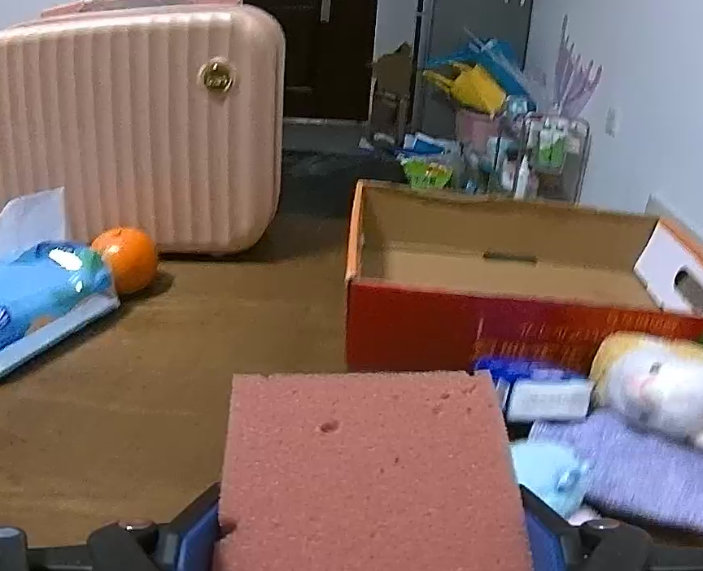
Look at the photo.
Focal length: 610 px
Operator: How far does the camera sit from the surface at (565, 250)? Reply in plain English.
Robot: The distance from the camera to the surface at (565, 250) is 0.617 m.
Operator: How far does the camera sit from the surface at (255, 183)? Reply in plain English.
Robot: The distance from the camera to the surface at (255, 183) is 0.544 m.
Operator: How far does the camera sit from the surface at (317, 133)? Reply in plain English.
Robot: The distance from the camera to the surface at (317, 133) is 4.509 m.
